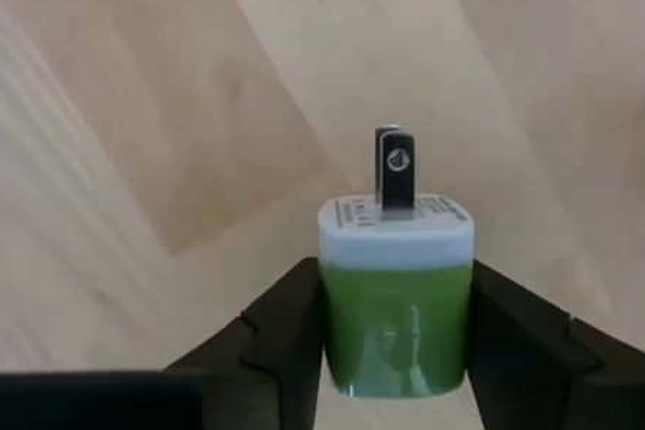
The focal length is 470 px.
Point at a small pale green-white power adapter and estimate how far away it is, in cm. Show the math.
Pixel: (396, 246)
Edges: (396, 127), (396, 397)
Apparent size = 397 − 127 = 270 px
Physical size ≈ 5.1 cm
Depth = focal length × physical size ÷ apparent size = 470 × 5.1 ÷ 270 = 8.9 cm
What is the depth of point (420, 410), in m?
0.127
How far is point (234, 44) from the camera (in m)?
0.115
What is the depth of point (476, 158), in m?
0.119
